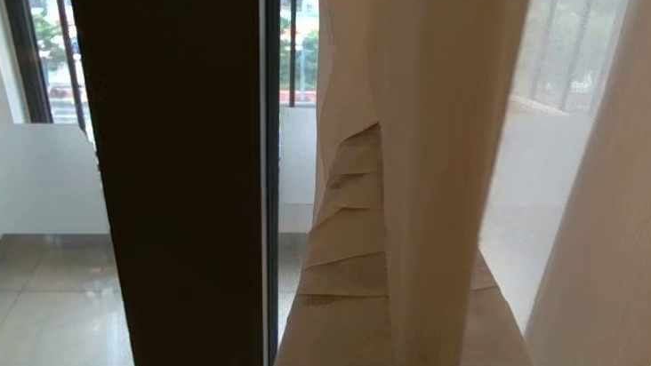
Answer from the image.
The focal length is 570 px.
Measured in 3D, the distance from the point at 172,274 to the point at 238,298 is 52 millimetres.
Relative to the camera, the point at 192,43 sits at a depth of 324 millimetres.
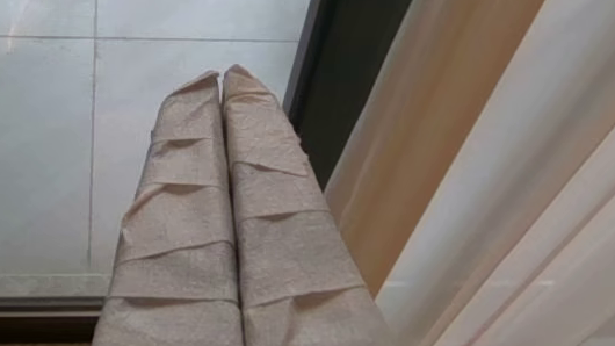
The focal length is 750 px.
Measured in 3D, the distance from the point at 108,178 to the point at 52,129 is 158 millimetres.
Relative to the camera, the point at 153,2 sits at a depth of 1659 millimetres.
